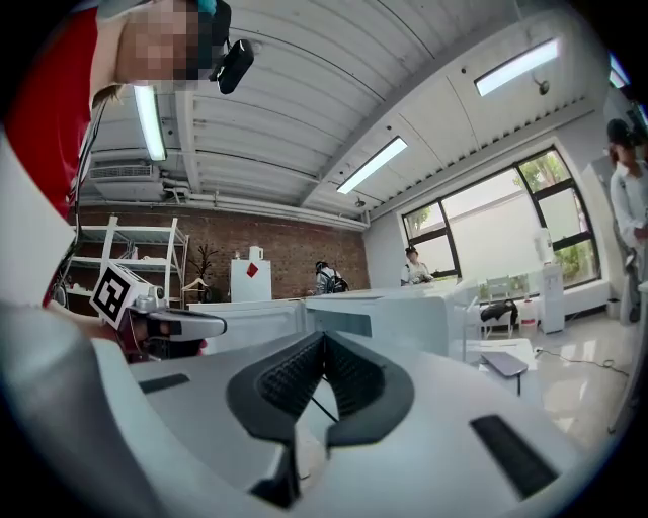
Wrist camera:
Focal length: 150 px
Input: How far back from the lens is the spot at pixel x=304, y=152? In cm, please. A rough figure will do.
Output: Measured from the camera, the spot at pixel x=304, y=152 is 179 cm away.
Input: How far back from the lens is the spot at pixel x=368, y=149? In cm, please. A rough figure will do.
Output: Measured from the camera, the spot at pixel x=368, y=149 is 178 cm away.
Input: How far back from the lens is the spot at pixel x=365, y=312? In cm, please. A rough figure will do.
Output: Measured from the camera, the spot at pixel x=365, y=312 is 25 cm away.
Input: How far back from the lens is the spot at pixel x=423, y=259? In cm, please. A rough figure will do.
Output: Measured from the camera, the spot at pixel x=423, y=259 is 274 cm away.
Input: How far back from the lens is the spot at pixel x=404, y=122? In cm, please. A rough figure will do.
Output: Measured from the camera, the spot at pixel x=404, y=122 is 134 cm away.
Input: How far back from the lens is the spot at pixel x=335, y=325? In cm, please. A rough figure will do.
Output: Measured from the camera, the spot at pixel x=335, y=325 is 51 cm away.
